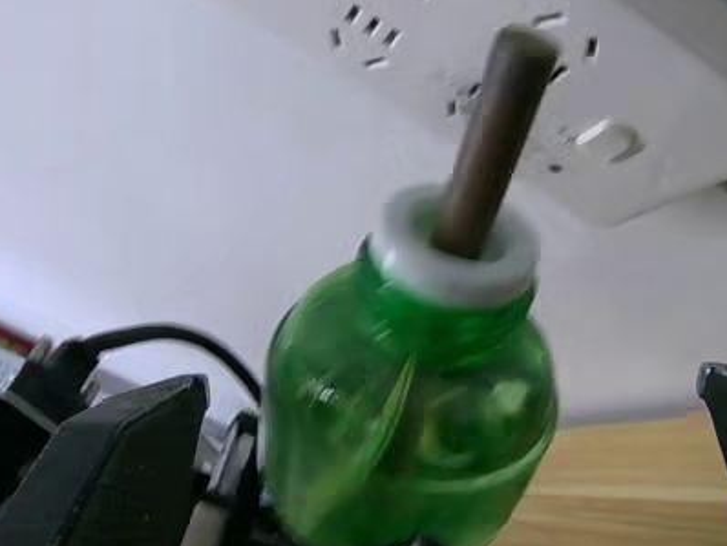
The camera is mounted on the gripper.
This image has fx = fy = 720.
> Please tell me whether the spot at pixel (x=119, y=466) or the spot at pixel (x=625, y=525) is farther from the camera.
spot at pixel (x=625, y=525)
> how much further back is the spot at pixel (x=616, y=101) compared to the spot at pixel (x=161, y=479)
Report lengths in mm. Digits only.
101
> Is the camera closer to the spot at pixel (x=44, y=537) than to the spot at pixel (x=594, y=92)? Answer yes or no.
yes
> please estimate depth for the spot at pixel (x=276, y=4)
Report lengths in mm. Digits only.
205
> Please estimate how far the spot at pixel (x=276, y=4) lies from the spot at pixel (x=616, y=101). Report lengths in mm. Digits only.
97
> What's the length of the vector from the spot at pixel (x=44, y=537) to the spot at pixel (x=119, y=466)? Report lengths in mm. Digits only.
13
